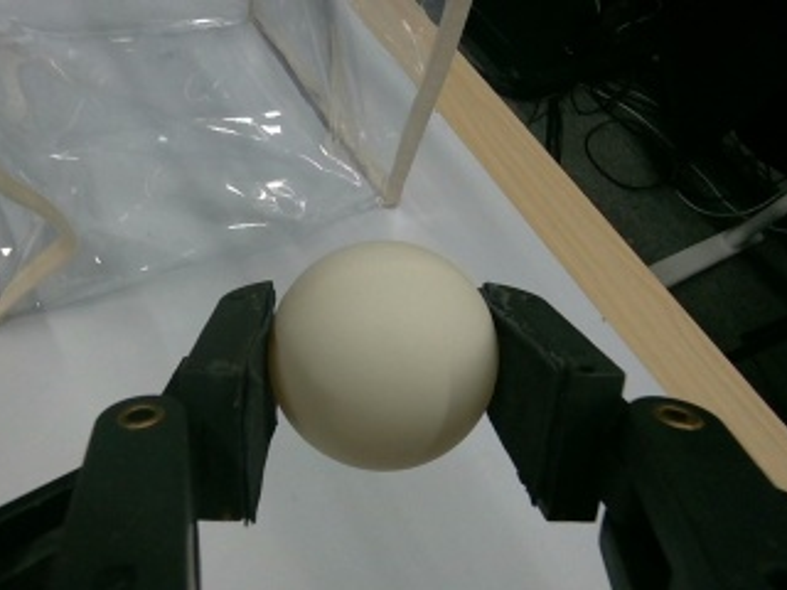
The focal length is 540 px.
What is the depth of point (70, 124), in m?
0.33
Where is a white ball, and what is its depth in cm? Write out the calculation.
Pixel: (382, 345)
Endpoints: (271, 355), (498, 355)
Apparent size = 498 - 271 = 227 px
True size ≈ 3.7 cm
Distance = focal length × true size / apparent size = 540 × 3.7 / 227 = 8.8 cm
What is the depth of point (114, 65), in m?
0.36
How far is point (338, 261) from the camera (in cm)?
9.2
